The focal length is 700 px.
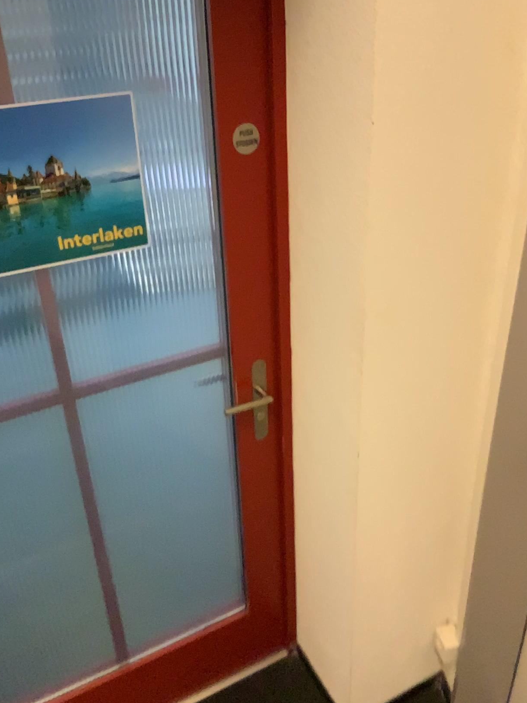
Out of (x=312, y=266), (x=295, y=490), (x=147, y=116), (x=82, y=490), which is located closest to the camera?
(x=147, y=116)

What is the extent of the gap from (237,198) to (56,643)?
1.65 metres

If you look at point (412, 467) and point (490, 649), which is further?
point (490, 649)

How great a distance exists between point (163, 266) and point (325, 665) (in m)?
1.57

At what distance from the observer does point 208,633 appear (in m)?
2.00

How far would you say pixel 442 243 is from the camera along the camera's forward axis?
1330 millimetres

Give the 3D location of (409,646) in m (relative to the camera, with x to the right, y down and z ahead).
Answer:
(0.41, 0.82, 1.94)

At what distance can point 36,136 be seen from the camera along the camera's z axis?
122 centimetres

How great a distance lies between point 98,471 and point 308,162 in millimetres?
858

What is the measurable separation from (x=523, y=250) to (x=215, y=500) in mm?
1024

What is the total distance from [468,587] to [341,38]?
1306 millimetres

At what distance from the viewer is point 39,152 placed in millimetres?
1238

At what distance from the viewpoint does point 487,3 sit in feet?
3.75

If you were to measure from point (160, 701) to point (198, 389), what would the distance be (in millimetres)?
987

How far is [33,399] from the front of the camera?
154 cm

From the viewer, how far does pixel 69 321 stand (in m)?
2.74

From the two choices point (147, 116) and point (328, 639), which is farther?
point (328, 639)

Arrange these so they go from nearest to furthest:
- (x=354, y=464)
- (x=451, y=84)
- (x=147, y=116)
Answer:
(x=451, y=84) < (x=147, y=116) < (x=354, y=464)

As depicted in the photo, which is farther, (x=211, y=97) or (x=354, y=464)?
(x=354, y=464)

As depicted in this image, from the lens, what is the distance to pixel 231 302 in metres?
1.55

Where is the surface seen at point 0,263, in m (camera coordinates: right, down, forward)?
(-0.48, -0.16, 1.29)

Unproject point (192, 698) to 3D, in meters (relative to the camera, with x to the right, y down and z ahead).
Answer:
(-0.21, 1.02, 2.07)

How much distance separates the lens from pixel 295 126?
4.51 ft
